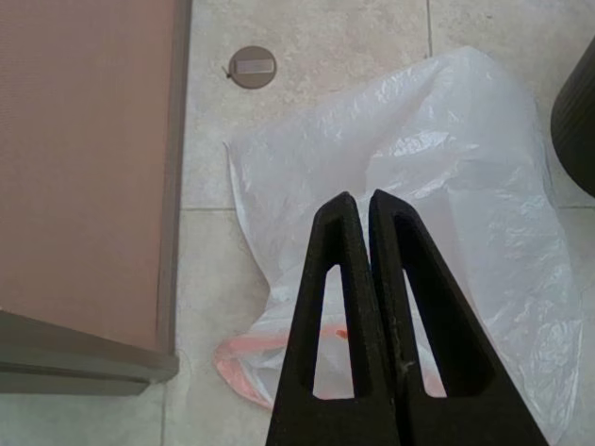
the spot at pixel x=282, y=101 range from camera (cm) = 77
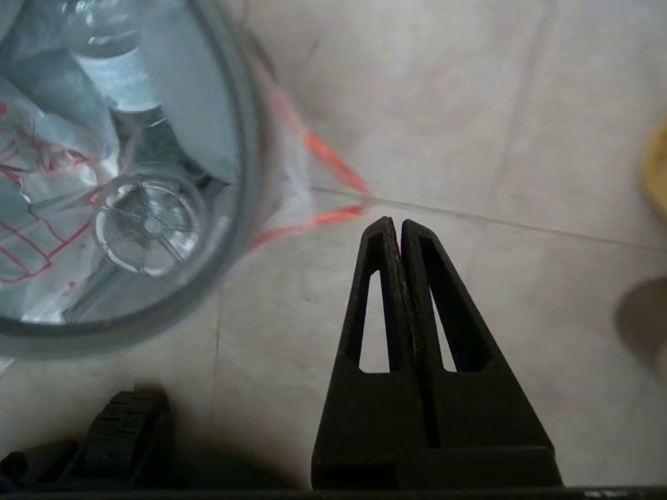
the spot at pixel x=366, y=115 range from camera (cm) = 49
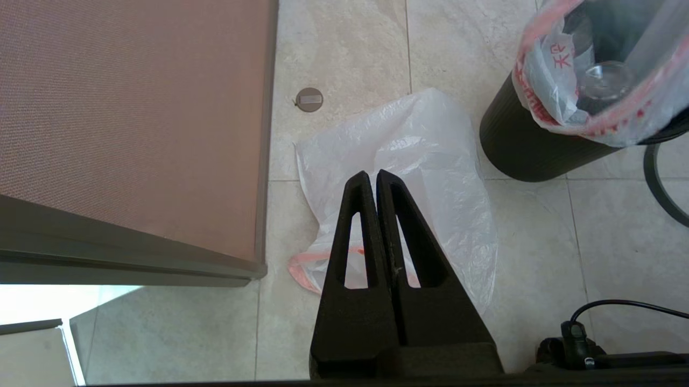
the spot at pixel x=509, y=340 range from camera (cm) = 64
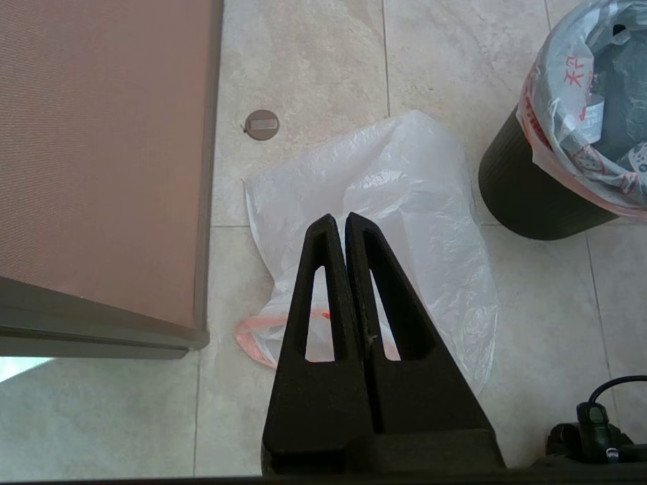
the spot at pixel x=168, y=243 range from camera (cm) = 51
